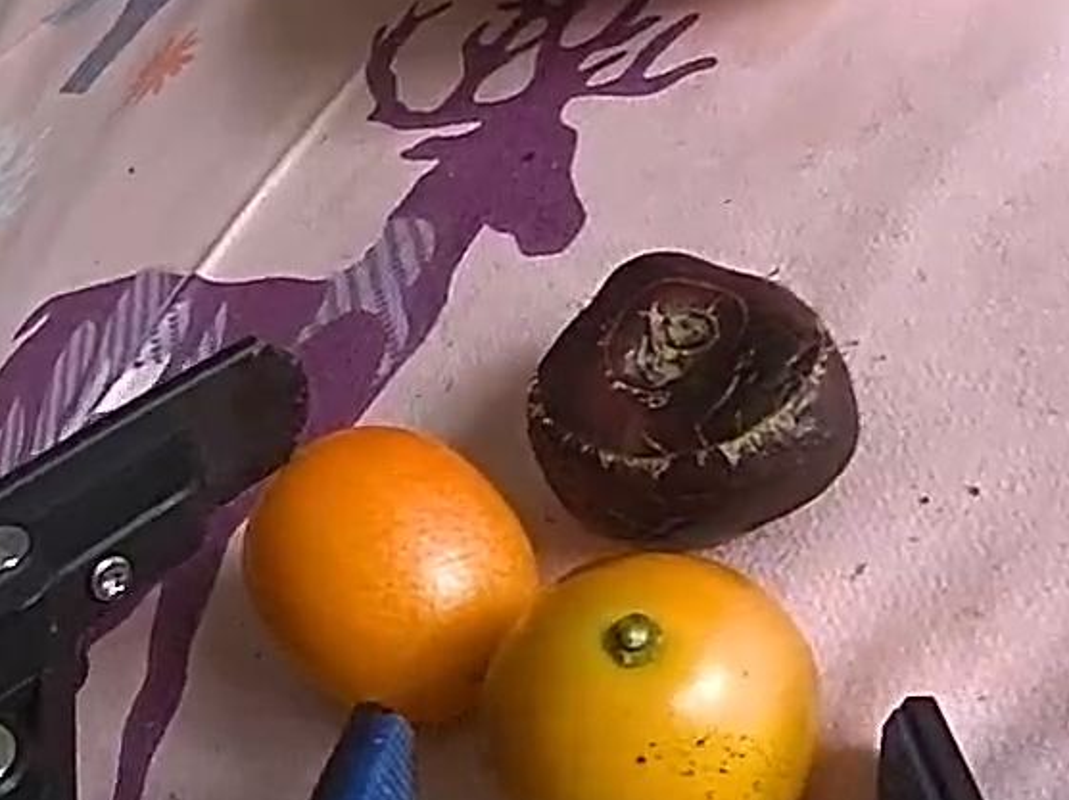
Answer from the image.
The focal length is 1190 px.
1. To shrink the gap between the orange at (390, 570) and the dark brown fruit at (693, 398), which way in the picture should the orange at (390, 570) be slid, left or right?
Right
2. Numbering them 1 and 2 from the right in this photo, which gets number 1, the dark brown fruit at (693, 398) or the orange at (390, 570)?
The dark brown fruit
